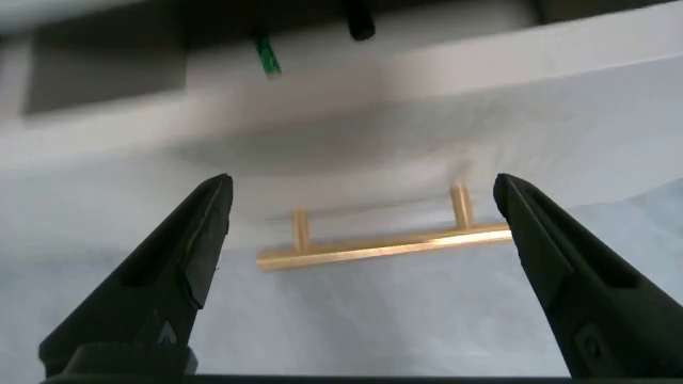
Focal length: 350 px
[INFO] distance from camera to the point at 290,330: 26.7 in
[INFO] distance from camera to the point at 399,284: 25.3 in
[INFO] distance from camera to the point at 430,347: 24.6 in
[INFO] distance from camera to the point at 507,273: 24.2 in
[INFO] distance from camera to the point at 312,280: 26.0 in
